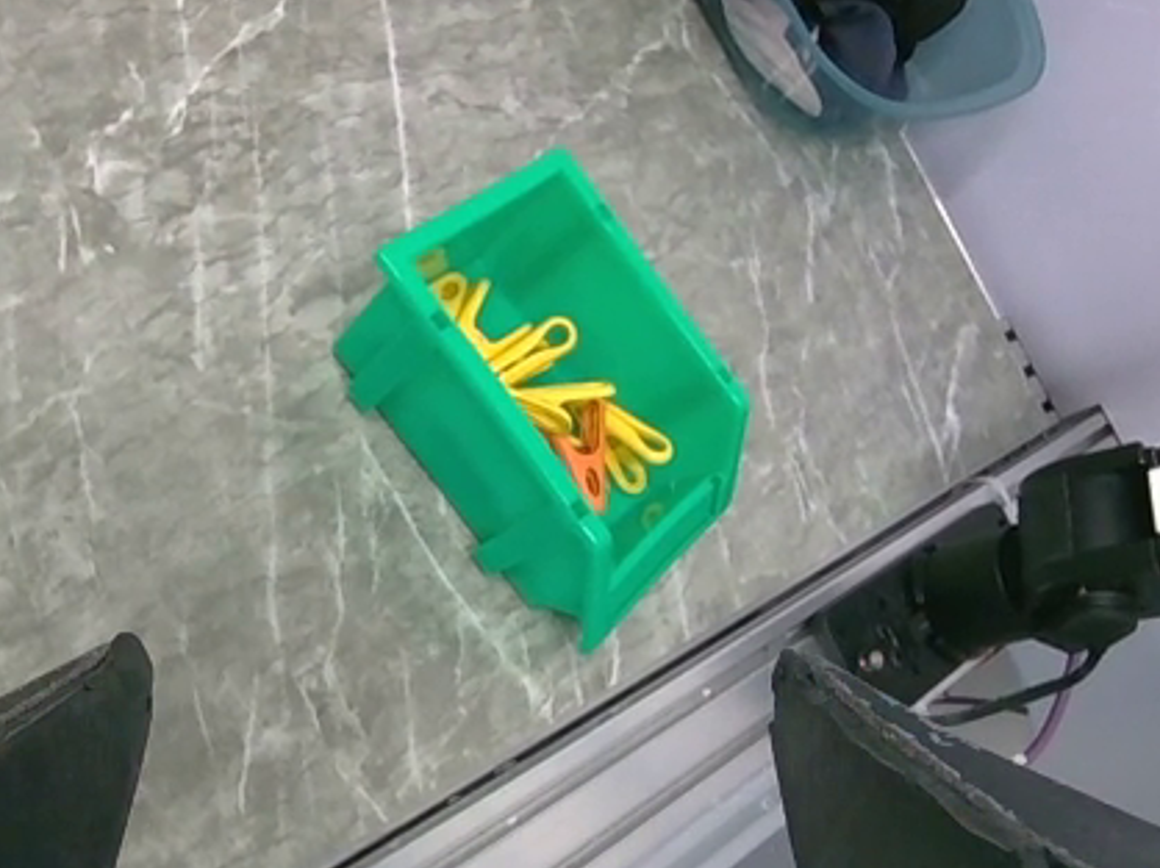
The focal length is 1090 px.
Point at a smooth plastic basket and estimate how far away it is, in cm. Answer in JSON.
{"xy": [539, 234], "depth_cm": 48.9}
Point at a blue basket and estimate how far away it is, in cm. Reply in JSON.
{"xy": [983, 59], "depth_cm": 74.0}
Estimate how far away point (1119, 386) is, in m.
0.792
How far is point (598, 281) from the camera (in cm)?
48.9
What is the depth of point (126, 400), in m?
0.420
